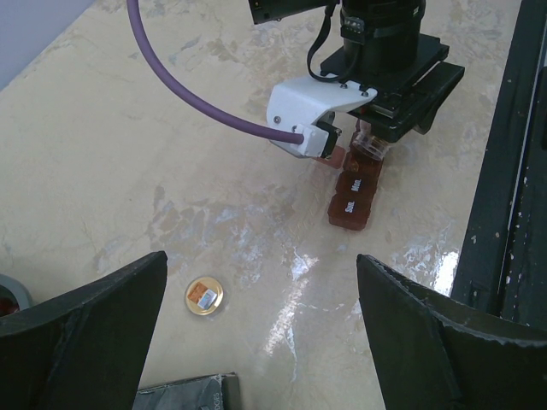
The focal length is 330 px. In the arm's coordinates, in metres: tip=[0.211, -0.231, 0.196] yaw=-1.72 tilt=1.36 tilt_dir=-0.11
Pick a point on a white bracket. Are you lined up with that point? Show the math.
White bracket: pixel (301, 100)
Spot straight below the gripper: (301, 331)
Gap right in the image ≈ 0.019 m
Gap up in the image ≈ 0.131 m
Image right, in the arm's axes = (cos(yaw), sin(yaw)) = (cos(-1.72), sin(-1.72)) = (-0.149, -0.989)
Image up, in the arm's axes = (-sin(yaw), cos(yaw)) = (0.989, -0.149)
Move = gap right × image right + gap up × image up = 0.019 × (-0.149, -0.989) + 0.131 × (0.989, -0.149) = (0.127, -0.038) m
Goal = tip + move = (0.211, -0.231) + (0.127, -0.038) = (0.338, -0.269) m
Distance to move = √(0.127² + (-0.038)²) = 0.133 m
Lined up (within 0.02 m)? 0.133 ≥ 0.02, so no
